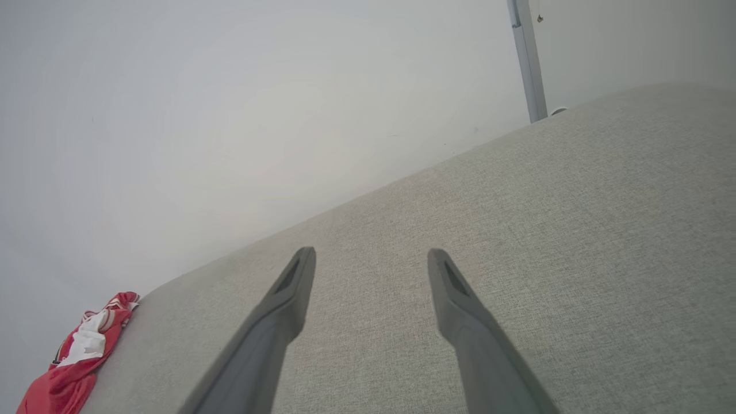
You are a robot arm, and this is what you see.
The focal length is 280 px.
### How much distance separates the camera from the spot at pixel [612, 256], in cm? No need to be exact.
20

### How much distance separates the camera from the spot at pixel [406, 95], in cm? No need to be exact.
52

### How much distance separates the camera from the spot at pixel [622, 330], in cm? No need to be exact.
16

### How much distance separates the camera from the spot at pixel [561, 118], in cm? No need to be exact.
37

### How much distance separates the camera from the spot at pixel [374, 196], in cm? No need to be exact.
43

